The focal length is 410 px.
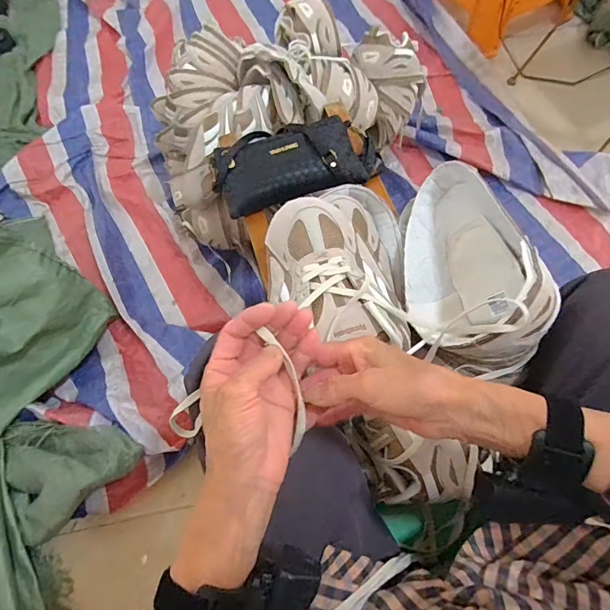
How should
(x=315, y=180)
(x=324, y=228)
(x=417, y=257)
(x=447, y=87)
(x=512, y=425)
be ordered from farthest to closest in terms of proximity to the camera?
(x=447, y=87) → (x=315, y=180) → (x=417, y=257) → (x=324, y=228) → (x=512, y=425)

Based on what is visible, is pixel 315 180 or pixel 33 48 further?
pixel 33 48

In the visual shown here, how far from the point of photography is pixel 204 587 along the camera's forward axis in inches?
9.51

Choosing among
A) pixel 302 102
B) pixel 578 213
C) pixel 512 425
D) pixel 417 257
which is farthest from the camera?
pixel 578 213

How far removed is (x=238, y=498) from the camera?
0.851ft

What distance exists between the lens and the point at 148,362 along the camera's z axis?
852mm

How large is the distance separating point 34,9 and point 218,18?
601 mm

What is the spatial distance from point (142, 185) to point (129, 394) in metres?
0.56

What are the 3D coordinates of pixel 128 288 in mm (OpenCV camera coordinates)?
(-398, -38, 917)

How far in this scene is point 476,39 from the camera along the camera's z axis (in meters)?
1.14

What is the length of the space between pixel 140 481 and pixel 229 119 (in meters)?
0.69

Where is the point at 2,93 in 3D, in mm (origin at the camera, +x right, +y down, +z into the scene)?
(-860, -603, 1159)

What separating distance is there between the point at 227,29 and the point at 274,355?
53.04 inches

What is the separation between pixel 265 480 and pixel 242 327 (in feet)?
0.36

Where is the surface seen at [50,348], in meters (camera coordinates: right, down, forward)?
(-0.494, 0.085, 0.791)

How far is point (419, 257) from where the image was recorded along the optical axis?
1.683ft

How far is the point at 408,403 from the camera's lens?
0.891 feet

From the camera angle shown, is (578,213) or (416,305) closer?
(416,305)

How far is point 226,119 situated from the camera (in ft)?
2.35

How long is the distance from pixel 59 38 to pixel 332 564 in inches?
63.65

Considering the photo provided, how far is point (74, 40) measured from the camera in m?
1.27

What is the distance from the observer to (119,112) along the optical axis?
3.576 ft
